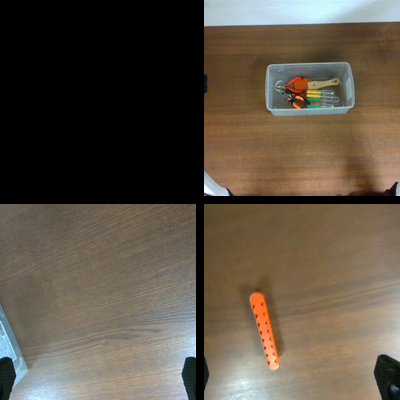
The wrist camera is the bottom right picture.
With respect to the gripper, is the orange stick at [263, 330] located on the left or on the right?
left
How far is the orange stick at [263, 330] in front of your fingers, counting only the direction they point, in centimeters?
13.2 centimeters
